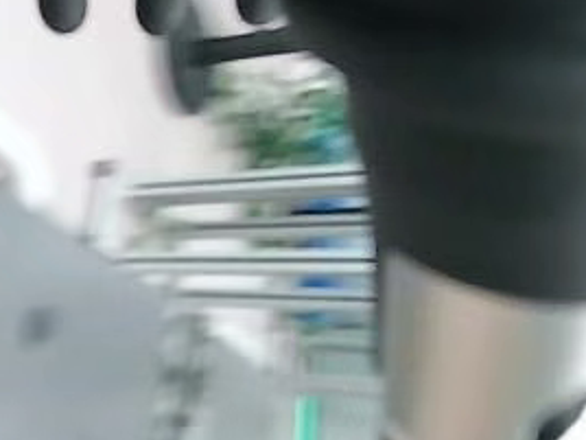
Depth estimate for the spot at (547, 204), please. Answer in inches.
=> approximately 3.1 inches
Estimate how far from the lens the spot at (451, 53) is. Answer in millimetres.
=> approximately 69 millimetres
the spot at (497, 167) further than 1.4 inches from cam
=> yes
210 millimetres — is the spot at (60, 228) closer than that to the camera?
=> no
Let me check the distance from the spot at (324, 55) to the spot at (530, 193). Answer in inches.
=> approximately 1.0 inches
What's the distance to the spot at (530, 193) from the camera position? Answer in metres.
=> approximately 0.079 metres
